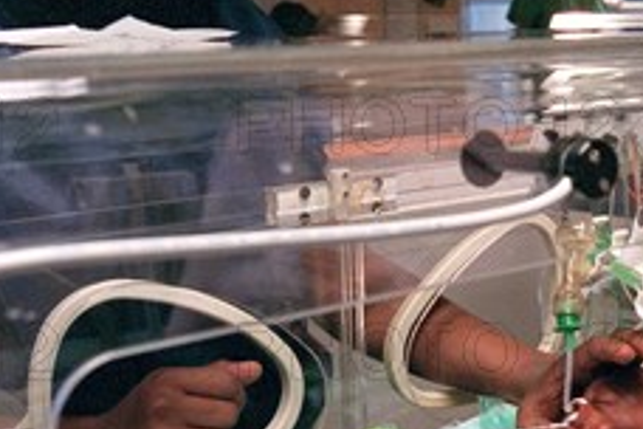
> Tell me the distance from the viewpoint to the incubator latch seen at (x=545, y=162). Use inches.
30.0 inches
